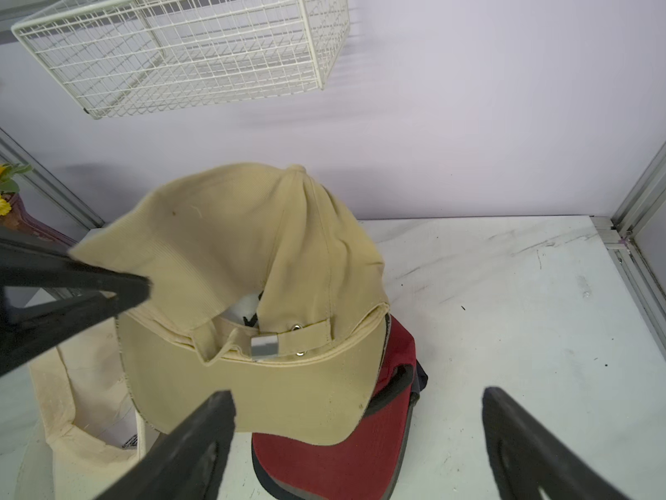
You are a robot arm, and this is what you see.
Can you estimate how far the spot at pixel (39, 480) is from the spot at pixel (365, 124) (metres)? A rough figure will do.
About 0.60 m apart.

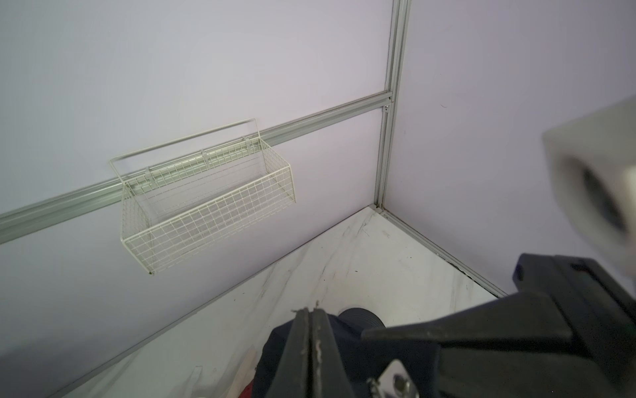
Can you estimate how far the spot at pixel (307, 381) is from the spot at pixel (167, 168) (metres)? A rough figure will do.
About 0.46 m apart.

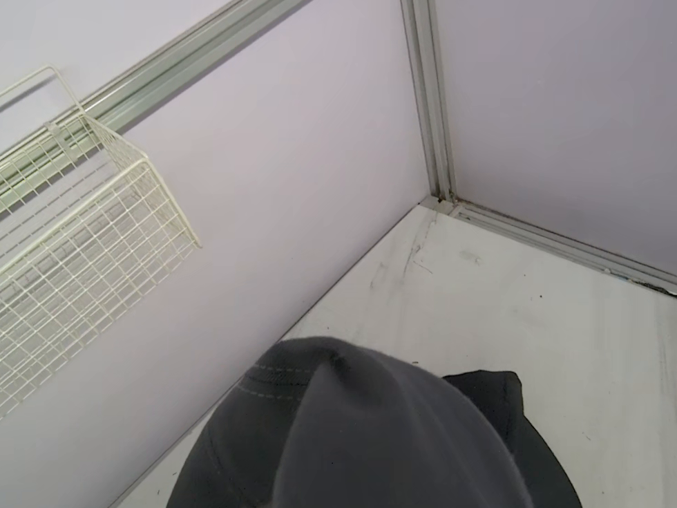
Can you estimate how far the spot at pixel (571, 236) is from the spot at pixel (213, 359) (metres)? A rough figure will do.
About 0.55 m apart.

